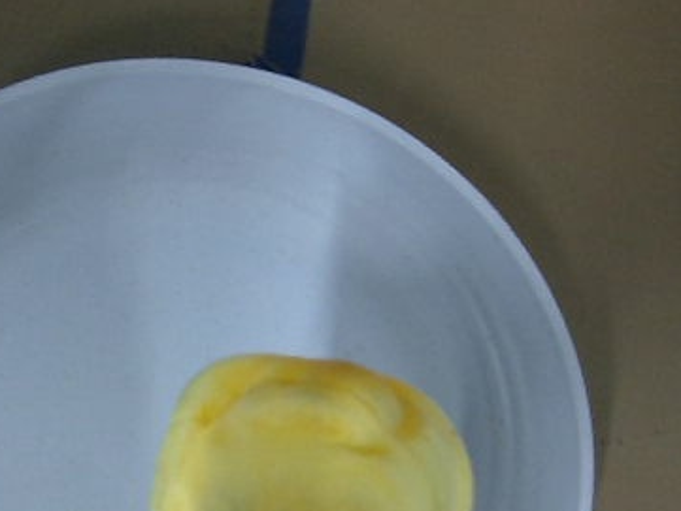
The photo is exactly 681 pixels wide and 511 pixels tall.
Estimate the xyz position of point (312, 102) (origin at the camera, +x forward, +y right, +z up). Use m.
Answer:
(0.199, -0.007, 0.034)

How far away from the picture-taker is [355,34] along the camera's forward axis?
22.2 cm

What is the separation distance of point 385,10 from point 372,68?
0.046ft

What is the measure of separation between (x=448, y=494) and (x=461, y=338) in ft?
0.242

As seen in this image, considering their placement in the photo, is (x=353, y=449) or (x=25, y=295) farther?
(x=25, y=295)

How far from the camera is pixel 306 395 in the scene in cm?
15.2

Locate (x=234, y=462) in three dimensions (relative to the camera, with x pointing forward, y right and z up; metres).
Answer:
(0.149, -0.018, -0.036)

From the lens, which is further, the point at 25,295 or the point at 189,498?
the point at 25,295

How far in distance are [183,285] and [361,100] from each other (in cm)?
6.4

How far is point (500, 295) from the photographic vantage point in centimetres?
21.5

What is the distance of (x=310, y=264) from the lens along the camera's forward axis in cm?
22.2

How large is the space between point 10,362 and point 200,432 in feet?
0.288

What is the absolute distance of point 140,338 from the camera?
0.221 meters

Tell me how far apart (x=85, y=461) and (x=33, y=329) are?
3.8cm

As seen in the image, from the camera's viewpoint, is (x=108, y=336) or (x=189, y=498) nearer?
(x=189, y=498)

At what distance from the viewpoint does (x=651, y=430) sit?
0.783ft

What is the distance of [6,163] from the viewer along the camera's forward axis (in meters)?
0.199

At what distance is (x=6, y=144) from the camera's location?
196 millimetres

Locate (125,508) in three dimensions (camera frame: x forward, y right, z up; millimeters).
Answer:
(225, -57, -67)

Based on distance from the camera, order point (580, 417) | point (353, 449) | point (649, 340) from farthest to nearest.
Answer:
point (649, 340) > point (580, 417) > point (353, 449)

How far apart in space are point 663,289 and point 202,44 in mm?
132

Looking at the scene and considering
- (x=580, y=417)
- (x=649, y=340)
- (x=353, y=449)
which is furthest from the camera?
(x=649, y=340)

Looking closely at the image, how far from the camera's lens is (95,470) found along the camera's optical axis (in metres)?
0.223
